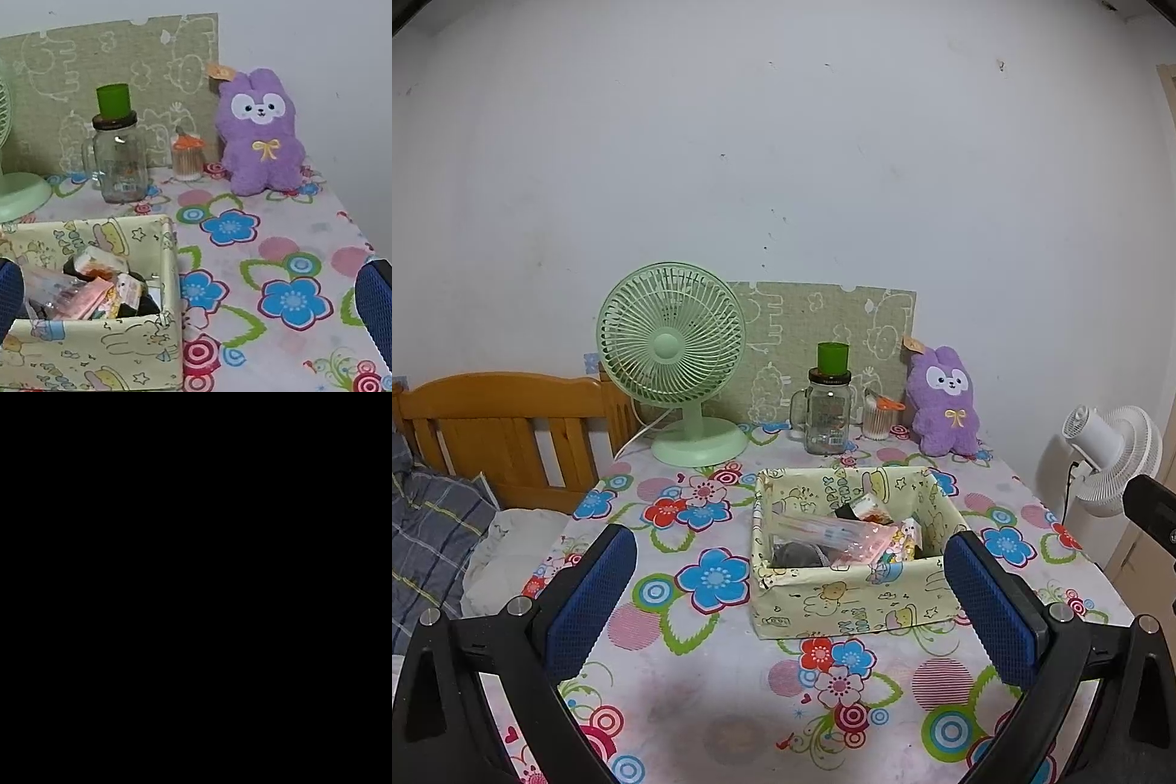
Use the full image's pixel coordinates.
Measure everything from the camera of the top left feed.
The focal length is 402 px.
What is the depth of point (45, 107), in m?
0.73
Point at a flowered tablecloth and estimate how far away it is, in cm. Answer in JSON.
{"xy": [296, 360], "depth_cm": 32.2}
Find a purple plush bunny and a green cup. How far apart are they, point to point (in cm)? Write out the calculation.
Purple plush bunny: pixel (259, 131), depth ≈ 63.2 cm
Green cup: pixel (113, 100), depth ≈ 59.9 cm
Difference across the image ≈ 23.2 cm
Depth difference = 63.2 - 59.9 = 3.3 cm
Total distance = √(difference across the image² + depth difference²) = √(23.2² + 3.3²) = 23.4 cm
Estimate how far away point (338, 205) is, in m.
0.58
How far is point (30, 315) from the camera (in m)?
0.32
